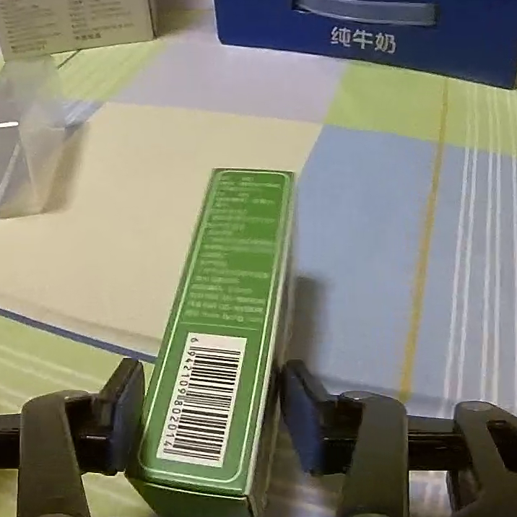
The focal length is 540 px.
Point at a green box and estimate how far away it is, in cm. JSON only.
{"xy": [221, 321], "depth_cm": 14.6}
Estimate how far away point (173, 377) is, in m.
0.135
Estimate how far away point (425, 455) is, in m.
0.085
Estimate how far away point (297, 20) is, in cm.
35.8
